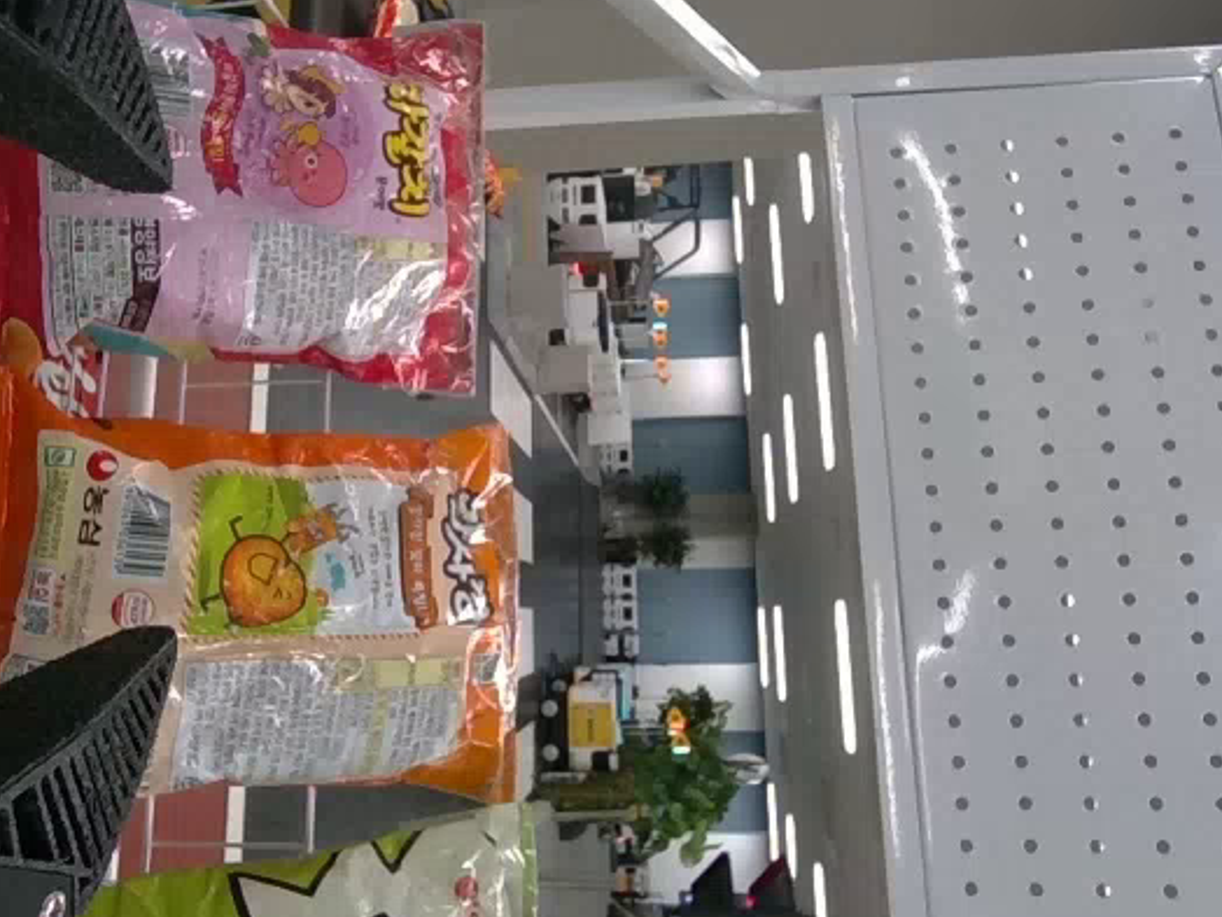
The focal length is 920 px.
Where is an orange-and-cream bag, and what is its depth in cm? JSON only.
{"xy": [288, 575], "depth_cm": 35.2}
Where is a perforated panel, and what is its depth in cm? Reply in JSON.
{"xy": [1083, 505], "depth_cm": 38.1}
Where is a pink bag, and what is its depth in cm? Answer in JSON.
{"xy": [278, 187], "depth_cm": 36.6}
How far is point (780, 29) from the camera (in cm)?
200.9
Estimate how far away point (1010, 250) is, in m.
0.409
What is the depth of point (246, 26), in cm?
37.4
